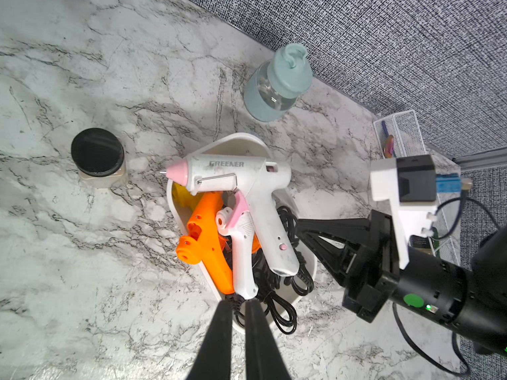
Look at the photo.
Which of the two, the black lid or the pale teal bottle, is physically smaller?
Answer:
The black lid.
Across the image, toward the pale teal bottle, which way does the black lid need to go? Left or right?
Answer:
Right.
I need the pink nozzle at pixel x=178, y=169 at the black lid. Do I move it left or right in the picture?
Answer:
Left.
Along the camera's depth axis, is the black lid farther or closer than the pale teal bottle?
Answer:
Closer.
On the screen, to get to the pink nozzle, which vertical direction does the pale teal bottle need to take?
Answer:
Down.
Take the pale teal bottle as the reference point: in the frame, is the black lid up or down from it?
Answer:
Down.
